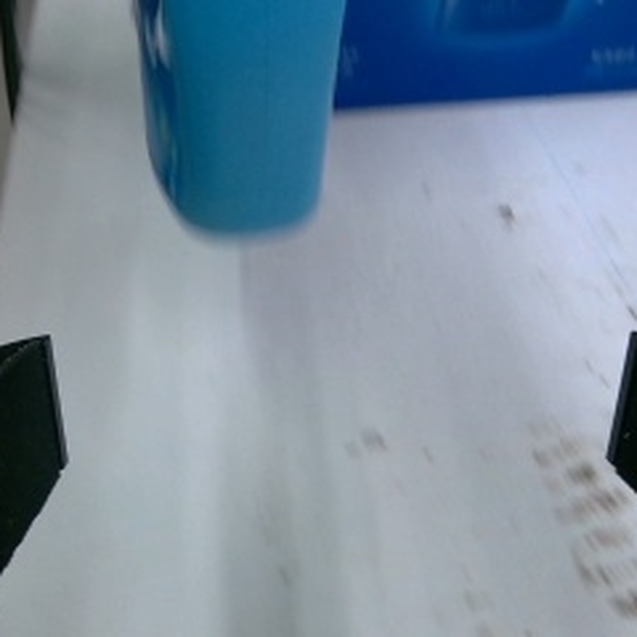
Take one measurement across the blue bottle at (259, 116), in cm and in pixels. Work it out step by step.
Actual span ≈ 4.4 cm
Endpoints: (147, 116), (327, 116)
Span in the image = 327 - 147 = 180 px
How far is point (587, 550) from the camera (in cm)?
20.2
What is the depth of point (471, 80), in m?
0.316
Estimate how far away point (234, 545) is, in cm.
20.5
